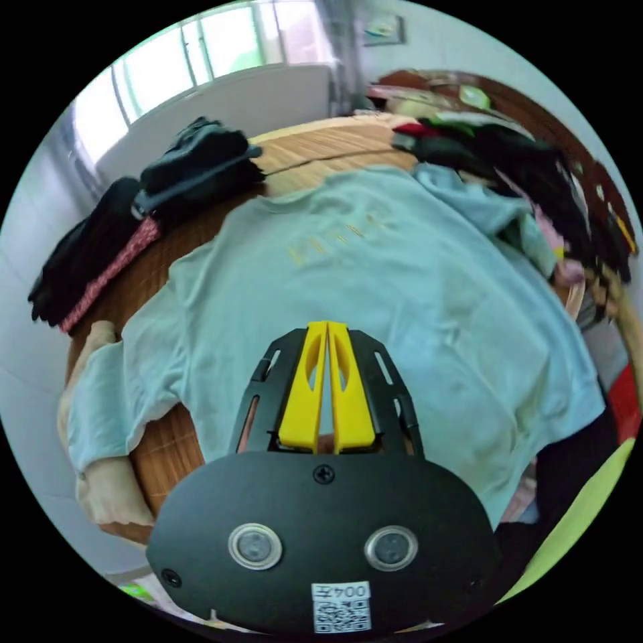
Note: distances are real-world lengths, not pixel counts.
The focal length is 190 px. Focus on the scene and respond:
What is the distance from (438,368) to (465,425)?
3.40 inches

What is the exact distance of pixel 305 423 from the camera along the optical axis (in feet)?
0.21

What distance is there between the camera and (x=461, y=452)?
0.17m

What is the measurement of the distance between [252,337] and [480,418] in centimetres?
34.3

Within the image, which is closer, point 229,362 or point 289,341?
point 289,341

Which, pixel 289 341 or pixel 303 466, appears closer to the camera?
pixel 303 466

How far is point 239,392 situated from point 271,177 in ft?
2.22

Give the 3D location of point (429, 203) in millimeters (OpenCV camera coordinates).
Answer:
(254, -295, 354)

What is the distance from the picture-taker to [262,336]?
0.27 metres

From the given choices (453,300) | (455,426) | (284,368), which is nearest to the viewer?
(284,368)

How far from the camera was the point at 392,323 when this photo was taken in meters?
0.25

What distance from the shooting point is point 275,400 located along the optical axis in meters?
0.07

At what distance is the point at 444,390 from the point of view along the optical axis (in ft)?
0.66

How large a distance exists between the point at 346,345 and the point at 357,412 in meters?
0.04

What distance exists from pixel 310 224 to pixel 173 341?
354 millimetres

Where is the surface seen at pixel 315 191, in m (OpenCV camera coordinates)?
(-0.020, -0.334, 0.398)

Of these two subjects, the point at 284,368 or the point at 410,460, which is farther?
the point at 284,368

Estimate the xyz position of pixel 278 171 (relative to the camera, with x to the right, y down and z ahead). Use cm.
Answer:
(-16.2, -56.7, 53.9)

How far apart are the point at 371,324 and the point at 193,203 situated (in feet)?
2.07

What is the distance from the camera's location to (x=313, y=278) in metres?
0.30

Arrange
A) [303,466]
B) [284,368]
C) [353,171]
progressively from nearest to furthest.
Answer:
[303,466]
[284,368]
[353,171]

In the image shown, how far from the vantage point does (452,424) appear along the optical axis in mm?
184

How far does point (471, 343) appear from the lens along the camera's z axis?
223 mm
